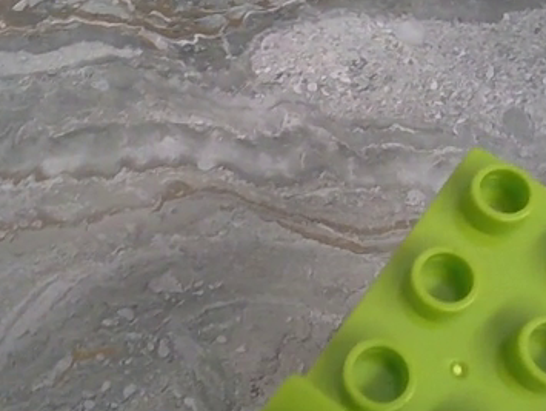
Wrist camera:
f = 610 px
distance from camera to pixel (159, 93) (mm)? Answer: Estimated at 230 mm.
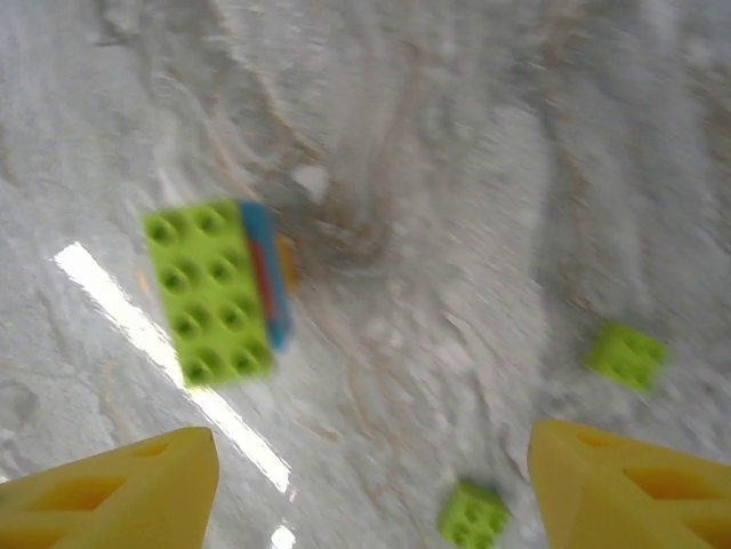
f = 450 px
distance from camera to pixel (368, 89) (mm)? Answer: Estimated at 248 mm.
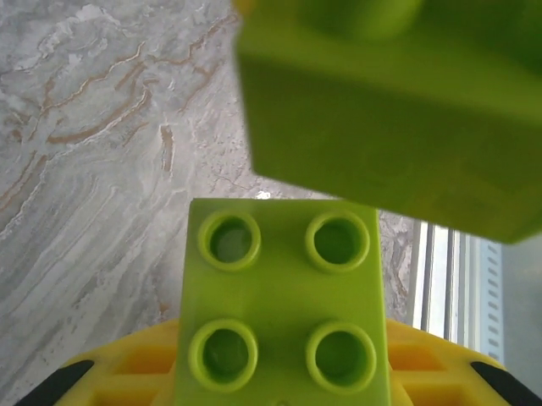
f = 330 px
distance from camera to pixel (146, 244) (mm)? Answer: Estimated at 152 mm.
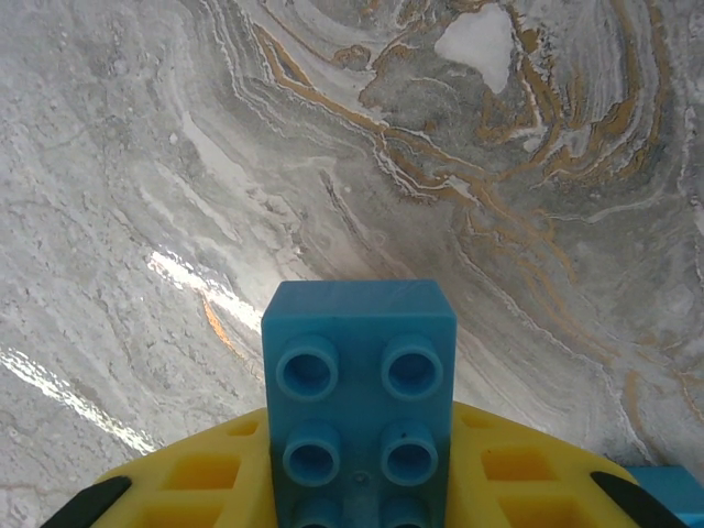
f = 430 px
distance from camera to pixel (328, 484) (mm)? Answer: Estimated at 78 mm.
